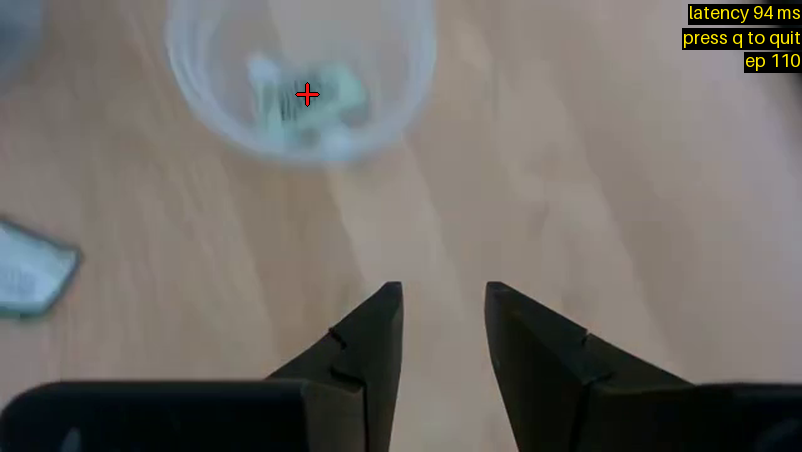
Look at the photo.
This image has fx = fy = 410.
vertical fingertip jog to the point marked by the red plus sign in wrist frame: up by 4.7 centimetres
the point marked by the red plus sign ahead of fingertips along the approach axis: 12.4 centimetres
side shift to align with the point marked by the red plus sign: left by 6.0 centimetres
